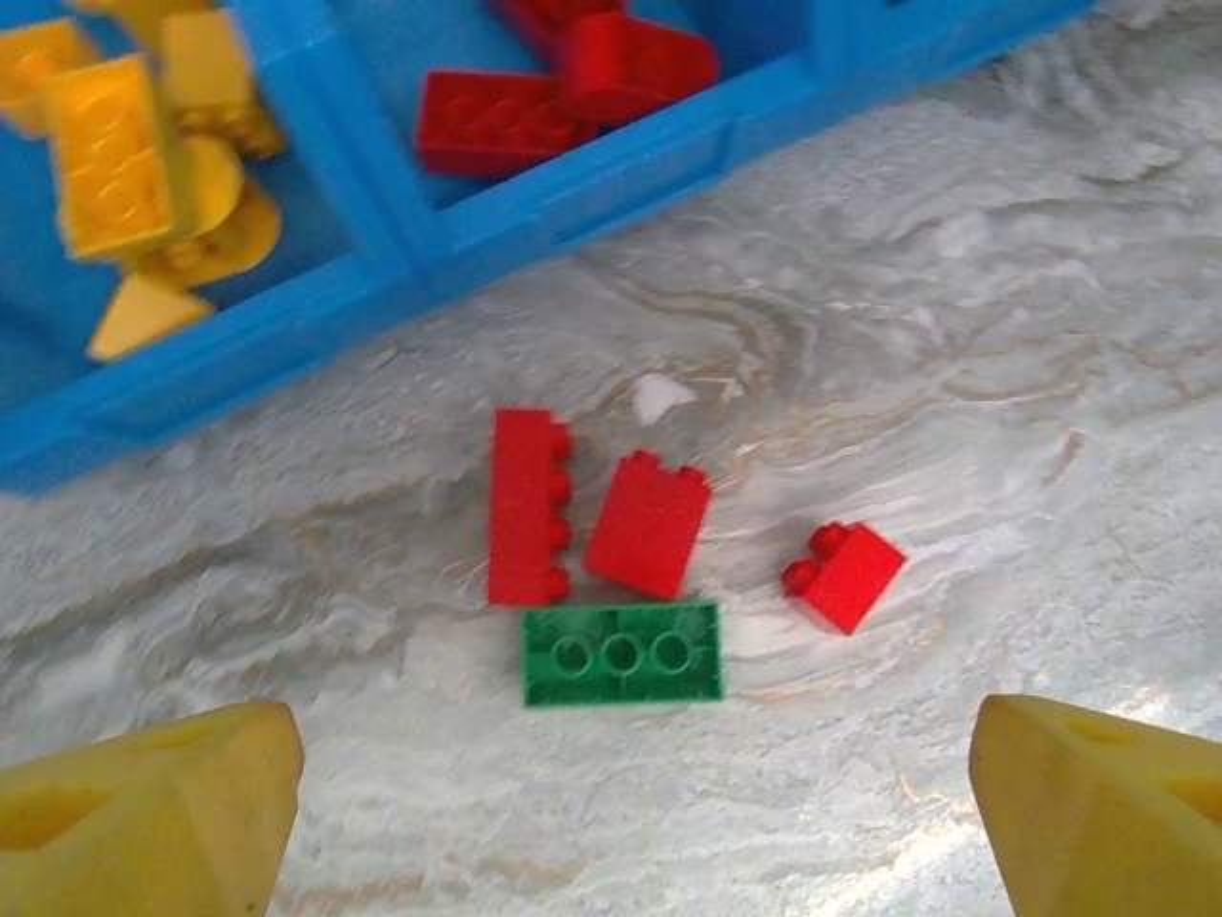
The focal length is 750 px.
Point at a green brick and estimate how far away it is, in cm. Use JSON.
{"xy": [621, 654], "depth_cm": 24.4}
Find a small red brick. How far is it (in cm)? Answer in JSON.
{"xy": [846, 575], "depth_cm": 23.4}
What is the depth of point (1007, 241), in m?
0.286
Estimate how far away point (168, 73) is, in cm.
26.3
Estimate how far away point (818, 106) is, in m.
0.252
